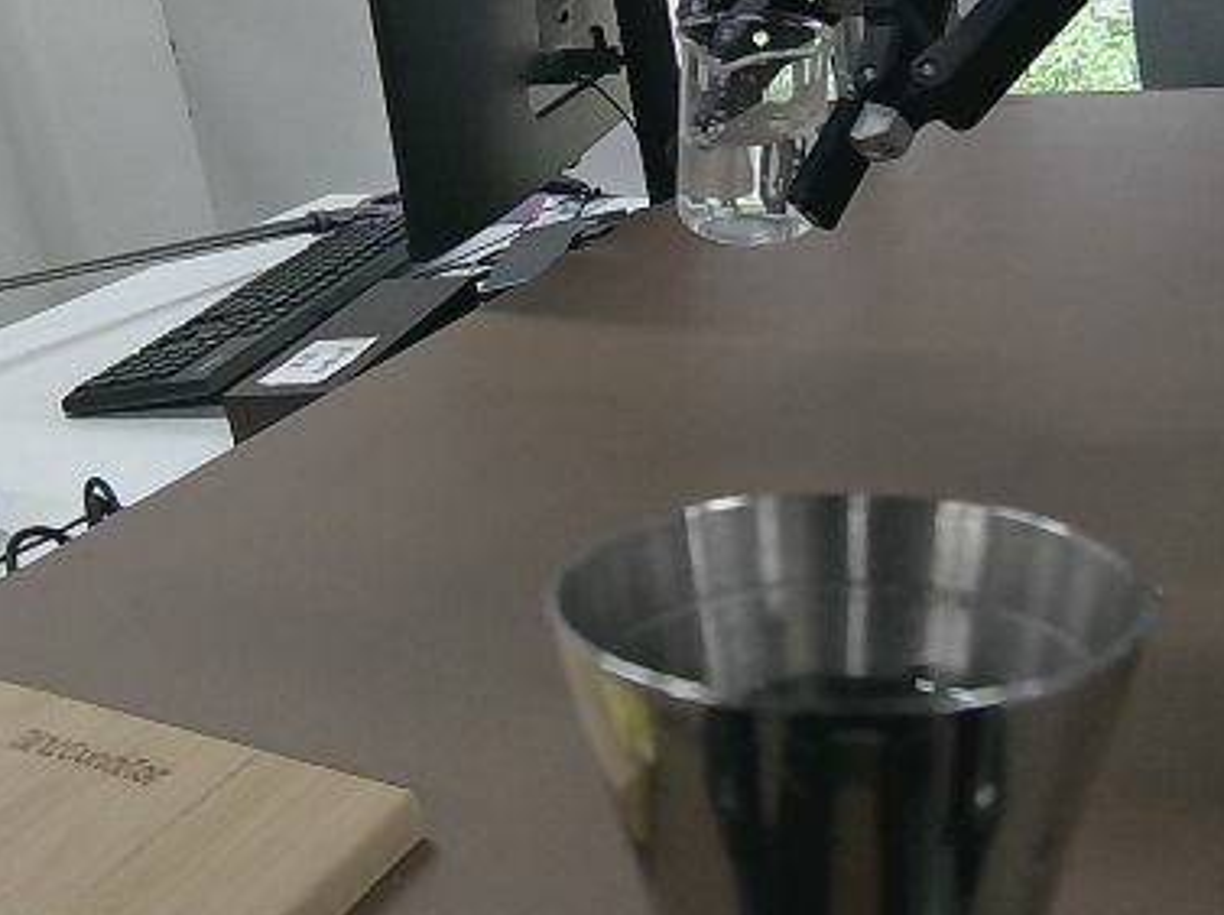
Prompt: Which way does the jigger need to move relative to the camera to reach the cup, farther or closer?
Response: farther

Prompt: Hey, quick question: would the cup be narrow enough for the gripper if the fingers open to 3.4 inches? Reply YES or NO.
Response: YES

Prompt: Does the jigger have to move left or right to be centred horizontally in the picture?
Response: left

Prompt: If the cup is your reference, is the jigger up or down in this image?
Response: down

